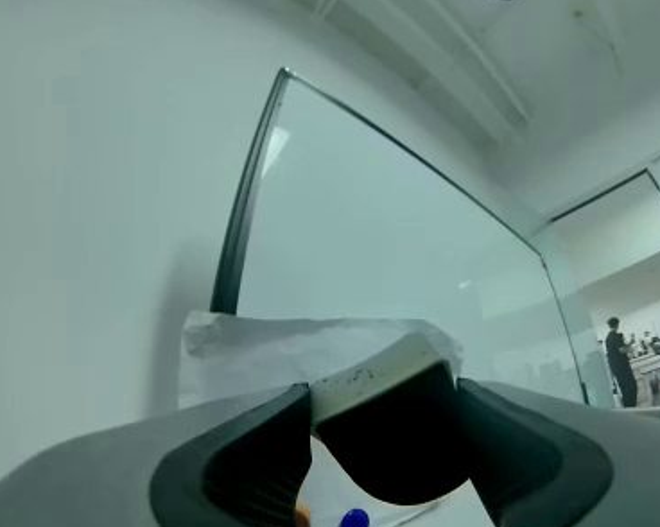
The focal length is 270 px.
Query: Ranking point (429, 47) and point (226, 126) by distance from the camera, which comes out farther? Answer in JSON.
Result: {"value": "point (429, 47)"}
Query: which is nearer, point (348, 58) or point (207, 76)
Answer in JSON.
Result: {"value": "point (207, 76)"}
Query: How far does the camera sit from point (522, 465) in m? Answer in JSON.
Result: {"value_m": 0.059}
